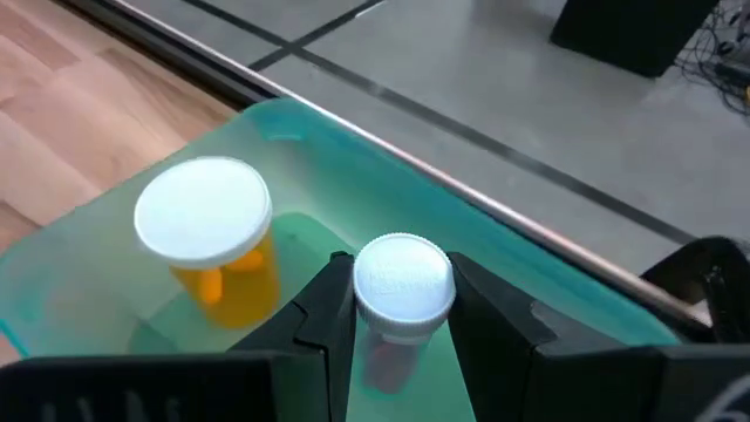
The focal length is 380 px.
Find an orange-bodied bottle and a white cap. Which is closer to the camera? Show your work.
Orange-bodied bottle: pixel (204, 203), depth ≈ 12.9 cm
White cap: pixel (402, 274), depth ≈ 9.2 cm
Depths: 9.2 < 12.9
Closer: white cap
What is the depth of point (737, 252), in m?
0.175
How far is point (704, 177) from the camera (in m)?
1.511
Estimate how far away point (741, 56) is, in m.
2.047
